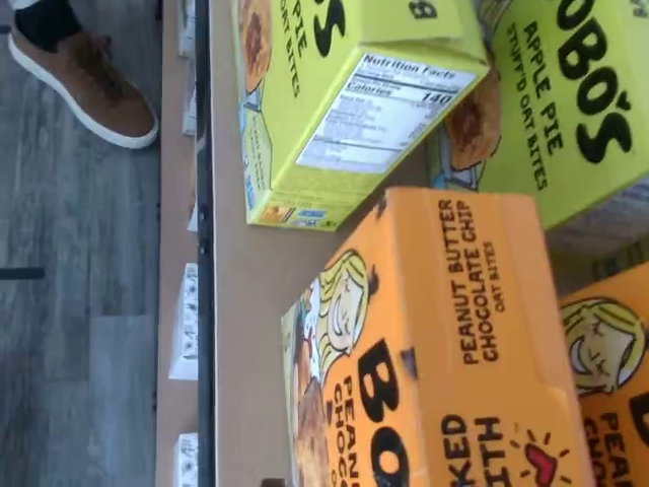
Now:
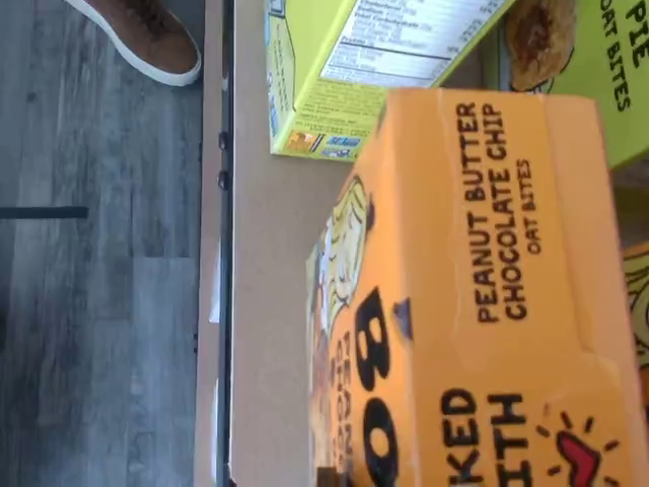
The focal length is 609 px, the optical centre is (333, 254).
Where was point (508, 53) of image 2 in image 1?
[447, 135]
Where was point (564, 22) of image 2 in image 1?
[492, 115]
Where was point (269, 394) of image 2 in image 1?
[251, 440]
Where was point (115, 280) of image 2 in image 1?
[71, 340]
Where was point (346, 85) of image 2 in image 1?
[316, 170]
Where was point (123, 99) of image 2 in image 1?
[80, 162]
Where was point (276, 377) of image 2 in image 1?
[257, 424]
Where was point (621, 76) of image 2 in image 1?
[538, 162]
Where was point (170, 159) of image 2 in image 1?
[128, 219]
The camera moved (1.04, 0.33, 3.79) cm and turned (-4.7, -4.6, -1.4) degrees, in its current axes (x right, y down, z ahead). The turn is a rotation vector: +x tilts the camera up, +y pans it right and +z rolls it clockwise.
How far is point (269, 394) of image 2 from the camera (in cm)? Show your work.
Match in image 1: (251, 440)
Lens distortion: small
Corrected for the turn = (251, 440) rotated by (4.7, 4.6, 1.4) degrees = (298, 384)
Parallax in x = 298 − 269 = 29 px
Pixels from centre = 298 − 333 = -35 px
Depth = (focal length × move right − pixels from centre × move ahead) / parallax = (609 × 1.04 − (-35) × 3.79) / 29 = (633.36 − (-132.65)) / 29 = 766.01 / 29 = 26.4 cm
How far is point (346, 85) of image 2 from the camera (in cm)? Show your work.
Match in image 1: (316, 170)
Lens distortion: small
Corrected for the turn = (316, 170) rotated by (4.7, 4.6, 1.4) degrees = (368, 118)
Parallax in y = 118 − 85 = 33 px
Pixels from centre = 118 − 254 = -136 px
Depth = (focal length × move down − pixels from centre × move ahead) / parallax = (609 × 0.33 − (-136) × 3.79) / 33 = (200.97 − (-515.44)) / 33 = 716.41 / 33 = 21.7 cm
